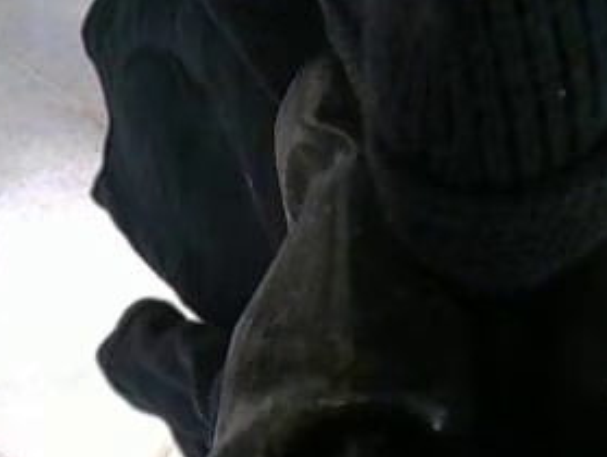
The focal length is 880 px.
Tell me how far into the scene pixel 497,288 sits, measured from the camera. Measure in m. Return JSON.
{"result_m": 0.062}
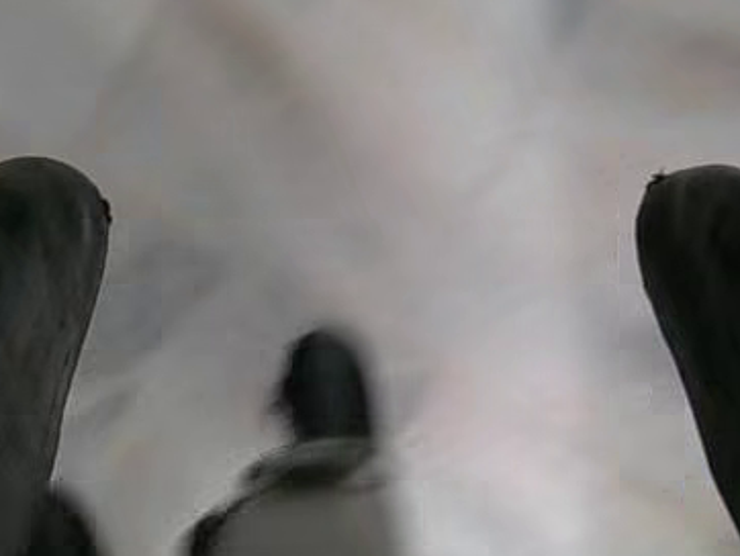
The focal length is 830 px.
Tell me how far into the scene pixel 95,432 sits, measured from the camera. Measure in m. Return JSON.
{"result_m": 0.615}
